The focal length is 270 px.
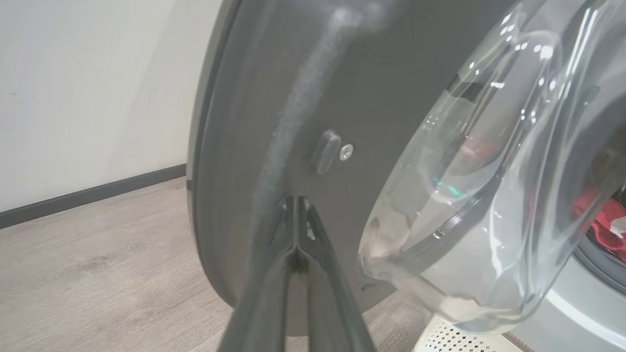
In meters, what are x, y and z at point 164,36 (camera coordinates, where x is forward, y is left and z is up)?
(0.666, 0.371, 0.350)

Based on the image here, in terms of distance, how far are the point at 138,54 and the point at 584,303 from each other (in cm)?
106.4

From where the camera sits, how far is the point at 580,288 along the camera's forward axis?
435mm

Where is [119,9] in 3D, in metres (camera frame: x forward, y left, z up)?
(0.584, 0.430, 0.374)

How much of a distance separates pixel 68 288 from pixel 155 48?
0.590 meters

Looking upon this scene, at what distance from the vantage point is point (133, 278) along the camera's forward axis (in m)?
0.561

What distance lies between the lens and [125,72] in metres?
0.664

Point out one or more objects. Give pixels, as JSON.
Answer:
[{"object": "dark skirting", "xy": [64, 201]}]

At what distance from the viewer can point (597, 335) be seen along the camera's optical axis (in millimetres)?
421

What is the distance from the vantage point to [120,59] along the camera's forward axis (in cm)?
64.1

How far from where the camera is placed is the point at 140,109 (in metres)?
0.734

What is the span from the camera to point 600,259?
41.5cm

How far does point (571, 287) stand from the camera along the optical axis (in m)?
0.445
